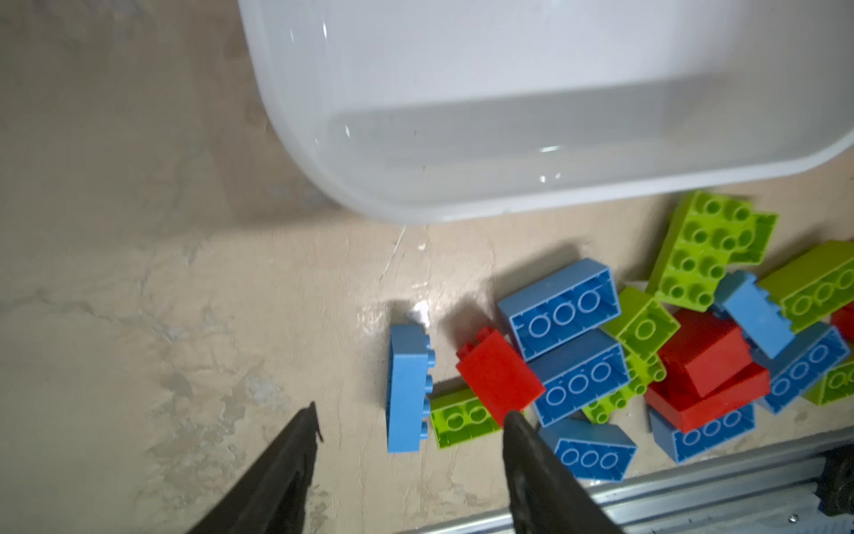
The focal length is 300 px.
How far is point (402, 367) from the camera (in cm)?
16.3
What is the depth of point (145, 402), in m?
0.18
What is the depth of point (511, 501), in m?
0.09
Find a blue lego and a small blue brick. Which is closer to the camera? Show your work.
Blue lego: at (410, 354), depth ≈ 16.2 cm
Small blue brick: at (683, 446), depth ≈ 22.0 cm
Comparison: 16.2 < 22.0
Closer to the camera: blue lego
